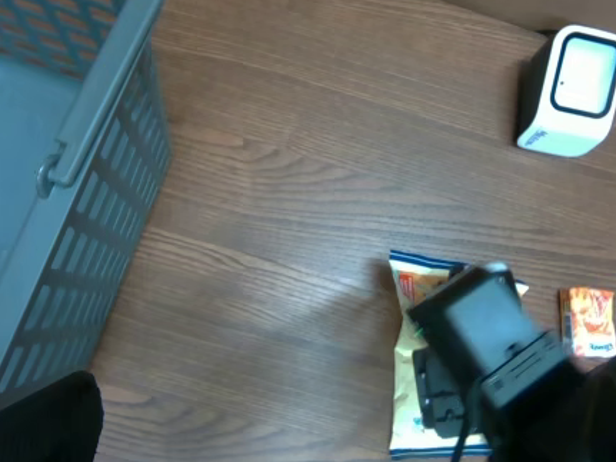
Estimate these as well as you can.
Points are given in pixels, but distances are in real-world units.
- the spot at x=255, y=232–the spot at x=372, y=89 distance: 22.1 centimetres
- range to the spot at x=372, y=89: 55.1 centimetres
- the spot at x=438, y=158 depth: 54.1 centimetres
